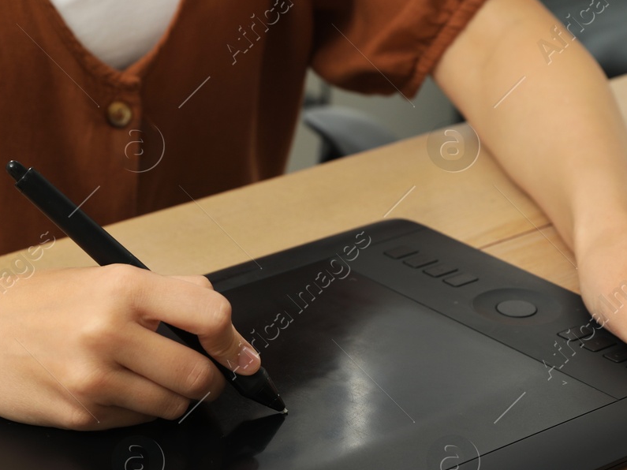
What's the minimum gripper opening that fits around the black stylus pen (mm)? about 13 millimeters
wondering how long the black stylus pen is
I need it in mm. about 156 millimeters
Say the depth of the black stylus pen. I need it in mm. about 759 millimeters
